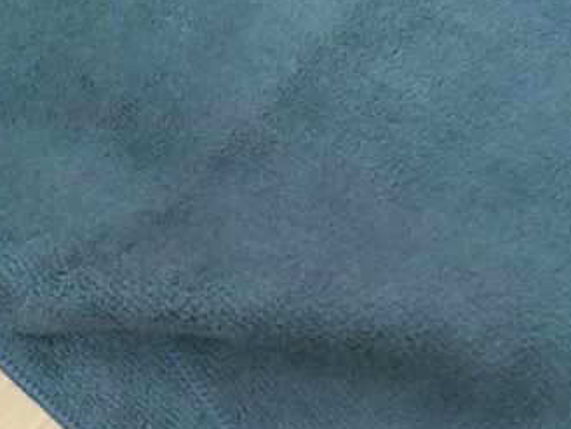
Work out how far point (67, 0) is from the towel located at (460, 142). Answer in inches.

About 5.4in.

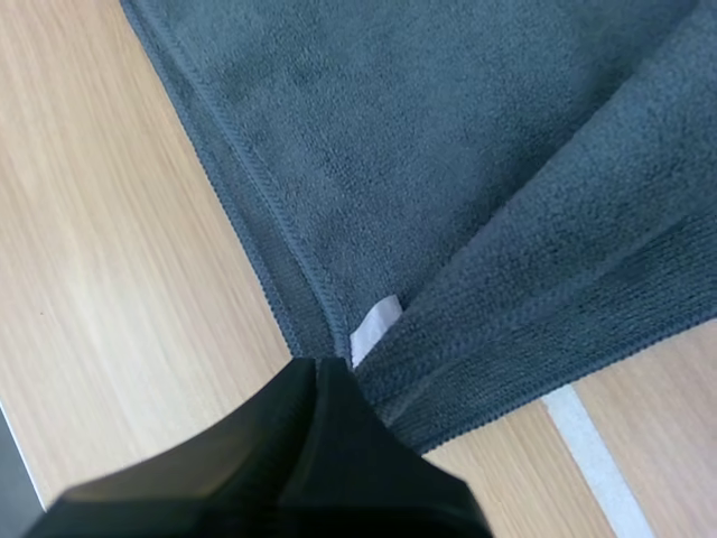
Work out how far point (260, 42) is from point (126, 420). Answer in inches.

About 6.7in.

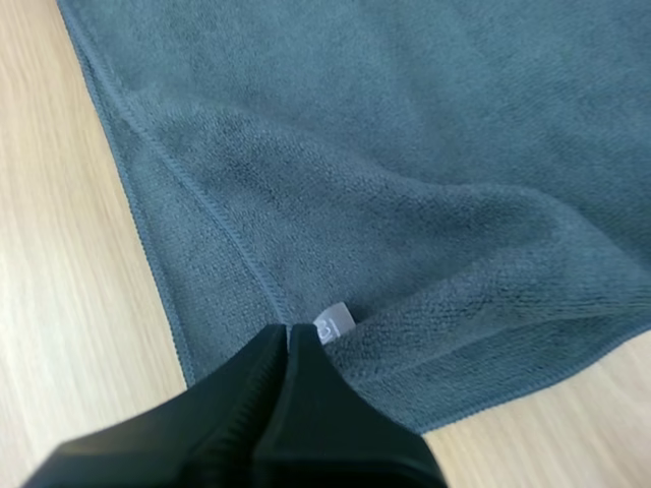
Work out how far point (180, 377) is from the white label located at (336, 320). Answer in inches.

About 3.1in.

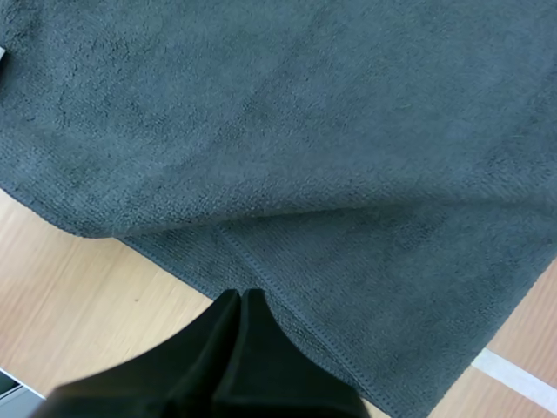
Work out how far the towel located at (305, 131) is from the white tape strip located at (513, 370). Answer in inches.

About 6.9in.

